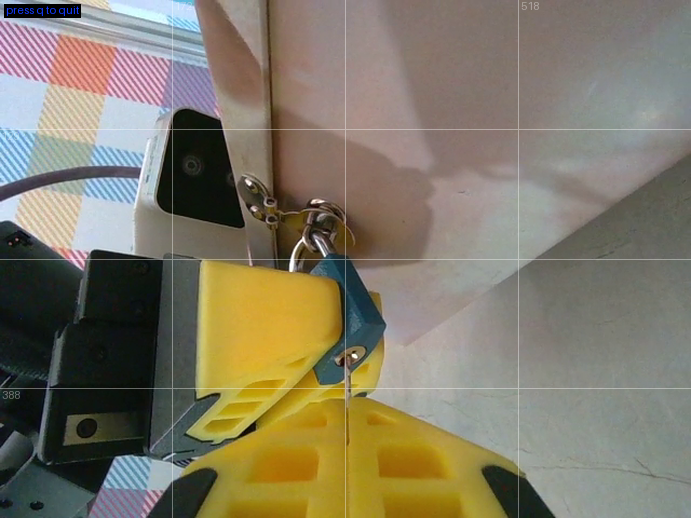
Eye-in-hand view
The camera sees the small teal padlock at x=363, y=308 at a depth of 9.9cm.
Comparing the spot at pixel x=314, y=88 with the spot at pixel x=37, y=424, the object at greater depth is the spot at pixel x=37, y=424.
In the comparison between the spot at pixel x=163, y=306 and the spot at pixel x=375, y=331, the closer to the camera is the spot at pixel x=375, y=331.
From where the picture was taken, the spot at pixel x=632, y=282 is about 15.7cm away.
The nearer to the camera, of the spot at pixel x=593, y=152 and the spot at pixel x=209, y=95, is the spot at pixel x=593, y=152.
